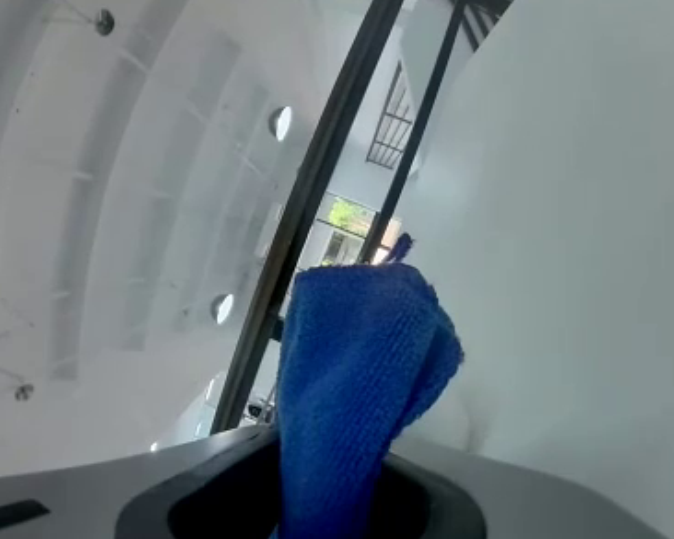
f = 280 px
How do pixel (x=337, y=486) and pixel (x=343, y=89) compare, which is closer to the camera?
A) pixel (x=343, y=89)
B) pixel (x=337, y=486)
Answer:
B
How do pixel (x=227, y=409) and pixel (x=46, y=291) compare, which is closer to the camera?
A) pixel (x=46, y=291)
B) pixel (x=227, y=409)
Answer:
B
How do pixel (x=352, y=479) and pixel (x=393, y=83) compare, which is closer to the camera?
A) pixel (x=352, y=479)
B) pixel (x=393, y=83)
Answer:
A
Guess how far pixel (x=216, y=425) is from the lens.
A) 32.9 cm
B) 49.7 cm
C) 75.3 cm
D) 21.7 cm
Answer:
C
